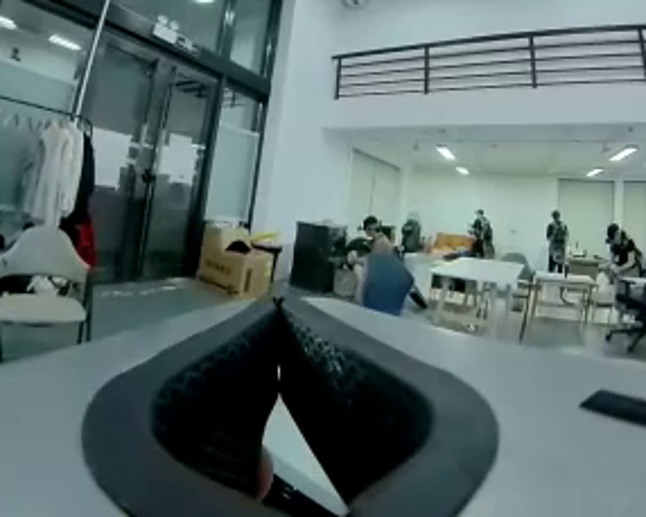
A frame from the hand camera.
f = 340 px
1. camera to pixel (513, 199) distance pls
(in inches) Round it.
340 in
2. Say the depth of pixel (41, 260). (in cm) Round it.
164 cm
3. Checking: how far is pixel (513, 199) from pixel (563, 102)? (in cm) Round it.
446 cm
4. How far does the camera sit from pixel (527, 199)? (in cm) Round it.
848 cm
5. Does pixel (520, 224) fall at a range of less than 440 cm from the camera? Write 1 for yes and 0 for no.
0
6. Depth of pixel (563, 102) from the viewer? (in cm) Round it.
443 cm
